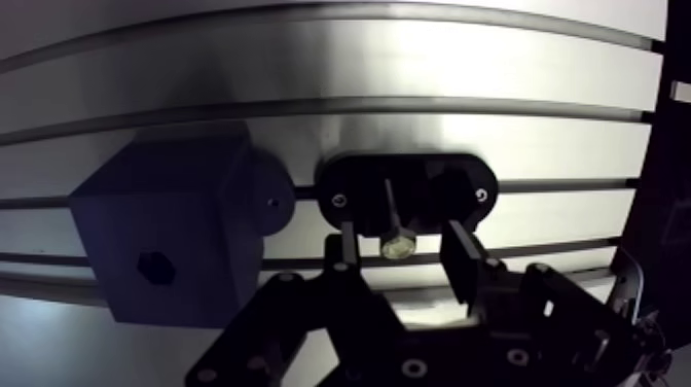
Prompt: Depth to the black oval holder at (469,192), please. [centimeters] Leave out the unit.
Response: 19.2

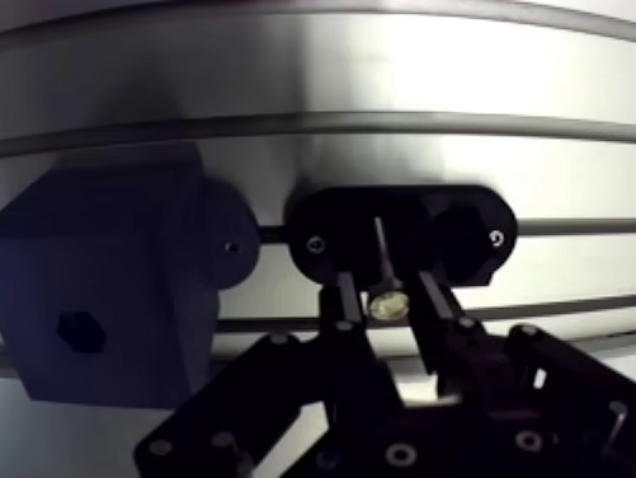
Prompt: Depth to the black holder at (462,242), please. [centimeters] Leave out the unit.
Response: 19.0

